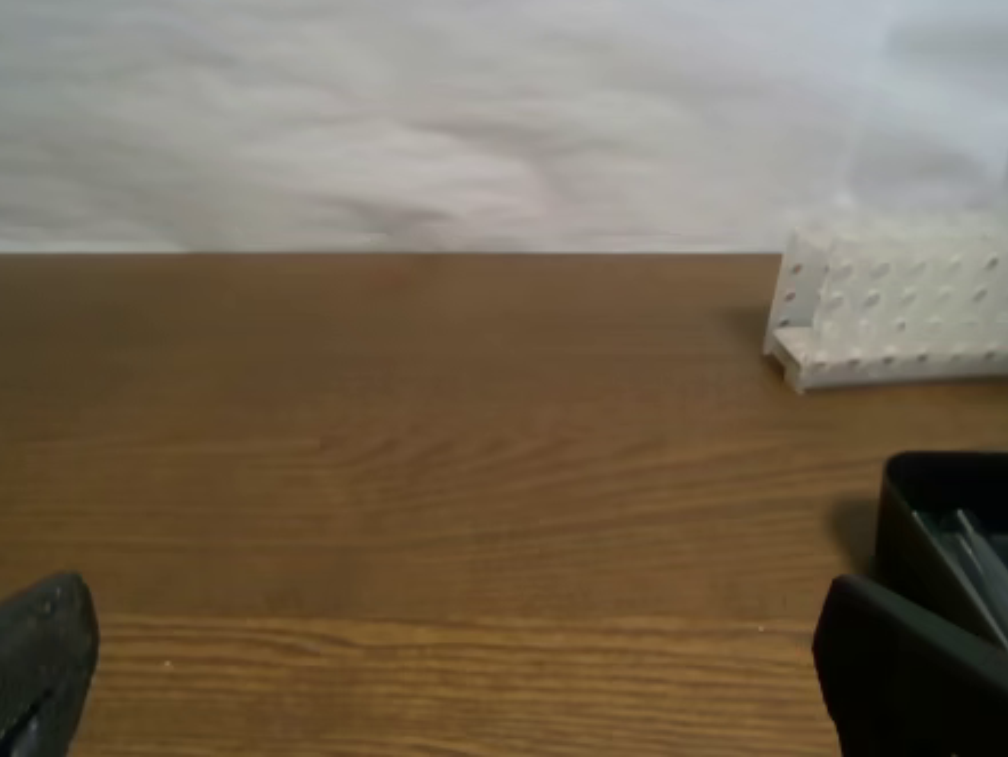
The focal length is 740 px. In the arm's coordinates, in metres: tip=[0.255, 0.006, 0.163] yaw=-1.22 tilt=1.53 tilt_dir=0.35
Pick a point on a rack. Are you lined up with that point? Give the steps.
Rack: pixel (940, 303)
Going straight down, the gripper lands: below the image
Gap right in the image ~ 0.260 m
Gap up in the image ~ 0.336 m
Image right, in the arm's axes = (cos(yaw), sin(yaw)) = (cos(-1.22), sin(-1.22)) = (0.344, -0.939)
Image up, in the arm's axes = (-sin(yaw), cos(yaw)) = (0.939, 0.344)
Move = gap right * image right + gap up * image up = 0.260 * (0.344, -0.939) + 0.336 * (0.939, 0.344) = (0.405, -0.129) m
New position = tip + move = (0.255, 0.006) + (0.405, -0.129) = (0.660, -0.123) m
Length of the move = sqrt(0.405**2 + (-0.129)**2) = 0.425 m
Lined up (within 0.02 m)? 0.425 >= 0.02, so no
